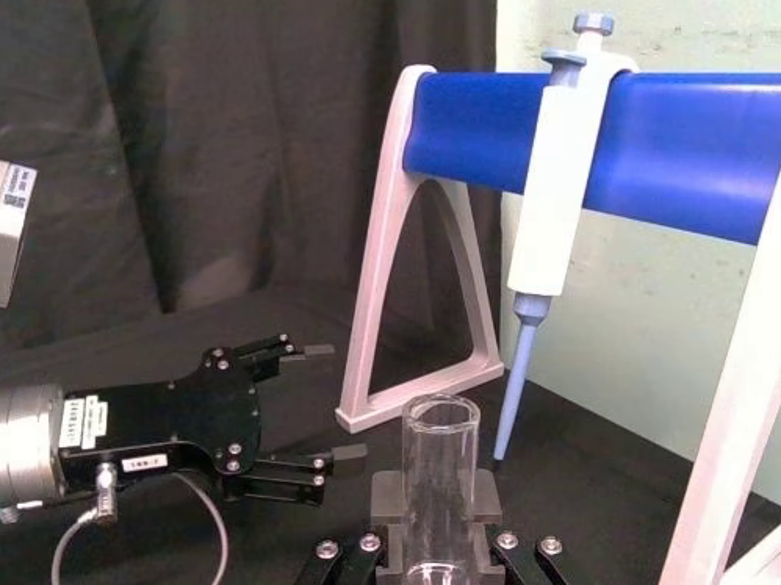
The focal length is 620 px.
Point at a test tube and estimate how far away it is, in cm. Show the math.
Position in the image: (434, 454)
Endpoints: (406, 505), (473, 505)
Size in pixels = 473 - 406 = 67 px
True size ≈ 1.6 cm
Depth = focal length * true size / size in pixels = 620 * 1.6 / 67 = 14.8 cm
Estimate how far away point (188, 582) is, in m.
0.36
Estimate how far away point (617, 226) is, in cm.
78.3
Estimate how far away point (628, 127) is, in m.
0.30
